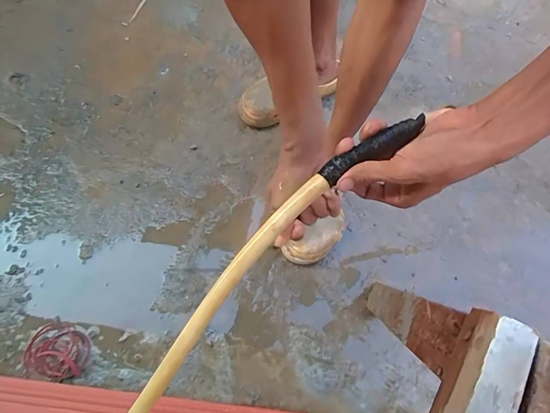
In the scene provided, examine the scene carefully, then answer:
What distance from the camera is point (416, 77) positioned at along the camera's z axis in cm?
90.2

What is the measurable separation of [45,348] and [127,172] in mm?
378

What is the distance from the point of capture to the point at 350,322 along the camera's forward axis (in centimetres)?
68.5

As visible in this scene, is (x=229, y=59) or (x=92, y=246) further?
(x=229, y=59)

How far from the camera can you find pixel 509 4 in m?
1.02

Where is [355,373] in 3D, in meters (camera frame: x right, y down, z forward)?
(0.151, 0.316, 0.656)

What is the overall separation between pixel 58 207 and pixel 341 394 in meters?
0.70

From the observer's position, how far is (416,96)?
0.89 meters

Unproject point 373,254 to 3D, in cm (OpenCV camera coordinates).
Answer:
(21.2, 10.4, 74.6)

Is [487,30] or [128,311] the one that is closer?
[128,311]

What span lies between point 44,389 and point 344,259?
0.58 meters

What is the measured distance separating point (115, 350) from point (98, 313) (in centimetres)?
8.0

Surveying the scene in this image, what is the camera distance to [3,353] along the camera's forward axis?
642mm

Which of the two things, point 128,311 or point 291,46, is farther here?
point 128,311

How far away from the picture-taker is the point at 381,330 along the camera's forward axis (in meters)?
0.68

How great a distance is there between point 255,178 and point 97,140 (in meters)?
0.38

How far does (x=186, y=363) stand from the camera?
2.103 feet

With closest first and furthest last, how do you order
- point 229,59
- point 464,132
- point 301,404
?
point 464,132, point 301,404, point 229,59

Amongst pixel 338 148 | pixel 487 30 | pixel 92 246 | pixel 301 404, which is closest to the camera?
pixel 338 148

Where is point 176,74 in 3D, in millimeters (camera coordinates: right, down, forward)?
(-248, -334, 877)

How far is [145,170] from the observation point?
2.581 feet

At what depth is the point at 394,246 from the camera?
0.75 m

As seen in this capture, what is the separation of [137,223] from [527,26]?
118.7 cm
